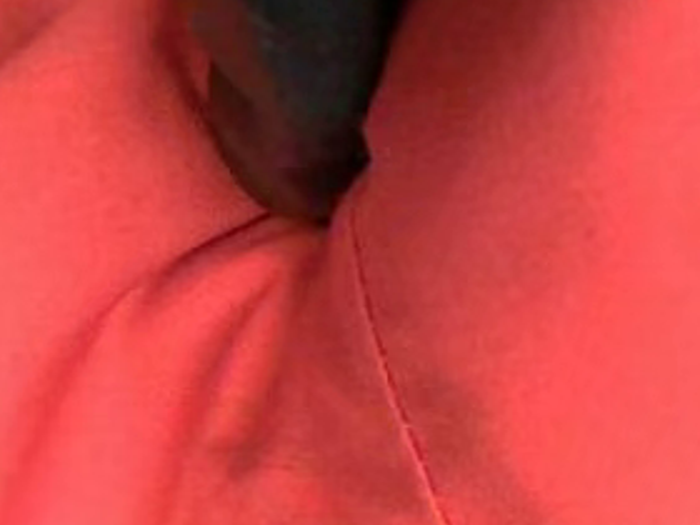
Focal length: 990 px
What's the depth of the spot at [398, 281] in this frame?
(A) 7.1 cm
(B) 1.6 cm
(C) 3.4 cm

(A) 7.1 cm

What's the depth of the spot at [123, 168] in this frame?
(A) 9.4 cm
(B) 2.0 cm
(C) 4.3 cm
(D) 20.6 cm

(A) 9.4 cm

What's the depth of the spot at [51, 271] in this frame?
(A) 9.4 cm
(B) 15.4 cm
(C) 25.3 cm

(A) 9.4 cm

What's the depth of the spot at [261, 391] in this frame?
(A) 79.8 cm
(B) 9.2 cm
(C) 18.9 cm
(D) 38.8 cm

(B) 9.2 cm

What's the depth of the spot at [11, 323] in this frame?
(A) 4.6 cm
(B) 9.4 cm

(B) 9.4 cm

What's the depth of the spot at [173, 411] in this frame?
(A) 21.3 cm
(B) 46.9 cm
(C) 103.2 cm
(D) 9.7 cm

(D) 9.7 cm

